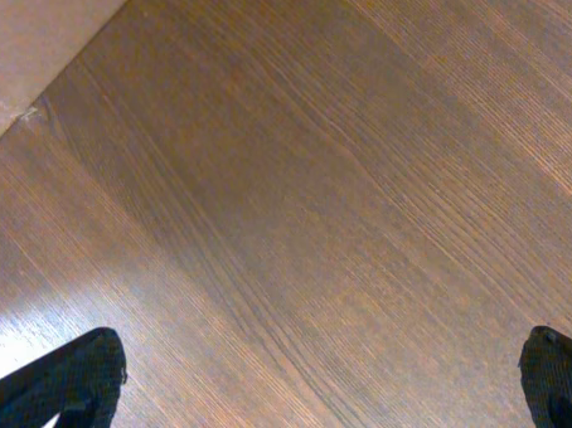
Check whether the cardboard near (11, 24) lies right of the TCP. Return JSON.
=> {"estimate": false}
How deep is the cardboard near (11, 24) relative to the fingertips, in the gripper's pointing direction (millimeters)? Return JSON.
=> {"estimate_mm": 291}
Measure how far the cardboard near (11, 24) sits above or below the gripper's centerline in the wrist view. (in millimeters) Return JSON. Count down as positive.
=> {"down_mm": -57}
